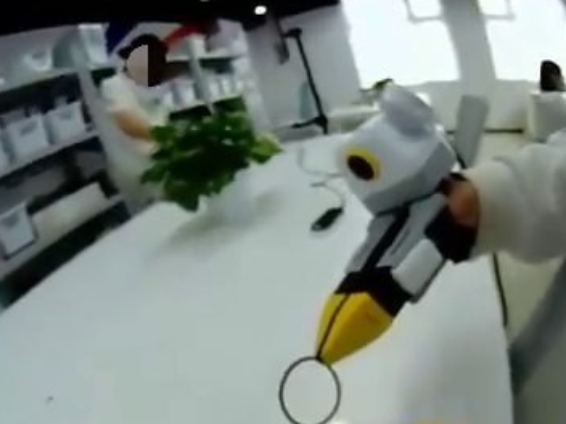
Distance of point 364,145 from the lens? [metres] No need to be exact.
0.23 metres.

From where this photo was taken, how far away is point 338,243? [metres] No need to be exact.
0.64 metres.

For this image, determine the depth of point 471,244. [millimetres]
230 millimetres.

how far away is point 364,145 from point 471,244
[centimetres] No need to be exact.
11 centimetres.

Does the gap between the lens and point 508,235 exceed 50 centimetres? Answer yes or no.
No.

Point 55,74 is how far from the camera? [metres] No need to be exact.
1.84 metres.

